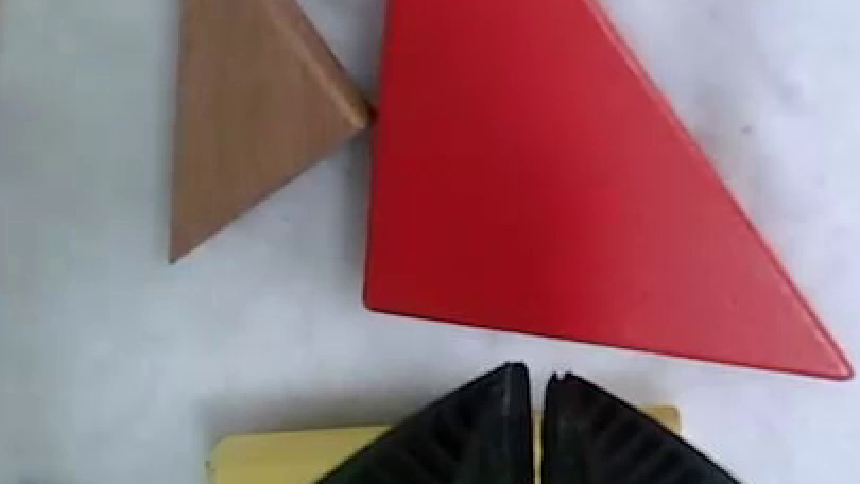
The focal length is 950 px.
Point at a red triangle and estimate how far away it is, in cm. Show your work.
Pixel: (548, 202)
Edge pixels: (367, 252), (638, 62)
Span in the image = √((638 − 367)² + (252 − 62)²) = 331 px
True span ≈ 4.2 cm
Distance = focal length × true span / span in the image = 950 × 4.2 / 331 = 12.1 cm
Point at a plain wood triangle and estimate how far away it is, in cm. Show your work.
Pixel: (266, 96)
Edge pixels: (180, 73), (352, 82)
Span in the image = √((352 − 180)² + (82 − 73)²) = 172 px
True span ≈ 2.0 cm
Distance = focal length × true span / span in the image = 950 × 2.0 / 172 = 11.0 cm
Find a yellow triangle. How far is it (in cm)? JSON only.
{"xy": [258, 470], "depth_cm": 13.5}
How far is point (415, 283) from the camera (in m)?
0.123
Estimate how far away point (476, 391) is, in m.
0.120
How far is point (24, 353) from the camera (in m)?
0.138
